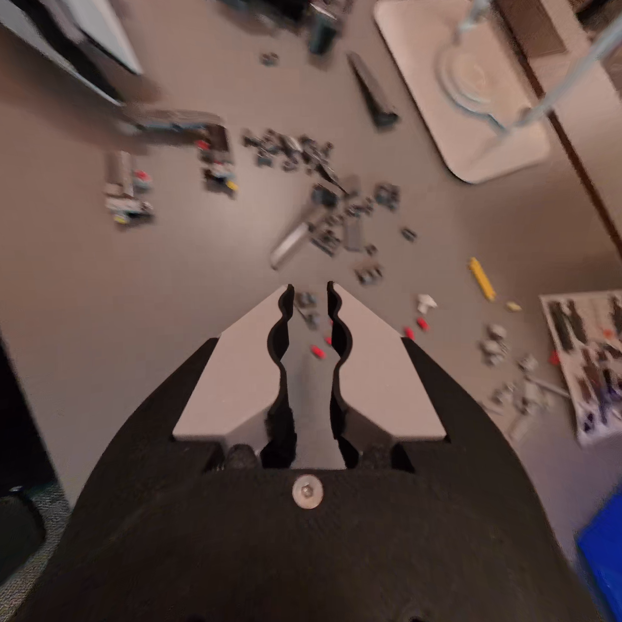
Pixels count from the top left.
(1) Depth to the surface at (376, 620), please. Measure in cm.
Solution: Roughly 3.6 centimeters
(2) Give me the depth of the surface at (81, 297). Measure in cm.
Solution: Roughly 17.0 centimeters
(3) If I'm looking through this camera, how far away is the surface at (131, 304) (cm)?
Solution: Roughly 17.7 centimeters
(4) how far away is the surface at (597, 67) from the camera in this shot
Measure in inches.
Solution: Roughly 15.1 inches
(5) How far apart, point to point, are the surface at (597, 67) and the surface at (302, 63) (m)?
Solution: Roughly 0.467 meters
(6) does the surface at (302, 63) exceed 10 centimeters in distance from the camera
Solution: Yes
